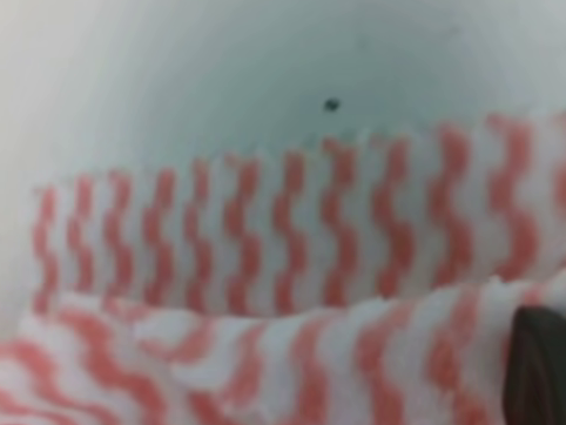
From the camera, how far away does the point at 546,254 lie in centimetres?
16.6

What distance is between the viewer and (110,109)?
22.5 centimetres

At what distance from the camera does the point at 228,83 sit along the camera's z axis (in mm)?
209

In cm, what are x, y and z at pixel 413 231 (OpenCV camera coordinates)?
(3.3, 0.5, 18.0)

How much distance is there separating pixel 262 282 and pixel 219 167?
3.6 centimetres

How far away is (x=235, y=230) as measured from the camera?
0.658ft

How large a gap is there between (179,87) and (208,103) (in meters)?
0.012

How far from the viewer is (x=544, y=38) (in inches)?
6.86

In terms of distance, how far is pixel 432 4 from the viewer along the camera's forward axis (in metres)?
0.187

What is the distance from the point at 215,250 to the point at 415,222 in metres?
0.057

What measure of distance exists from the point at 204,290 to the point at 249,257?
0.65 inches

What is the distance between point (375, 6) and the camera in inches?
7.60

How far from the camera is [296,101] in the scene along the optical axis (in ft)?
0.654

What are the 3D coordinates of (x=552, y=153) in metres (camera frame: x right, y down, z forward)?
(0.063, -0.014, 0.168)

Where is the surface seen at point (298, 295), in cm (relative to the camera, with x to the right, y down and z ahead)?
(0.4, 2.2, 18.9)

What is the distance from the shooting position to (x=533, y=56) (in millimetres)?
175

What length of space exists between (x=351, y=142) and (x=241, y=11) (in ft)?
0.178
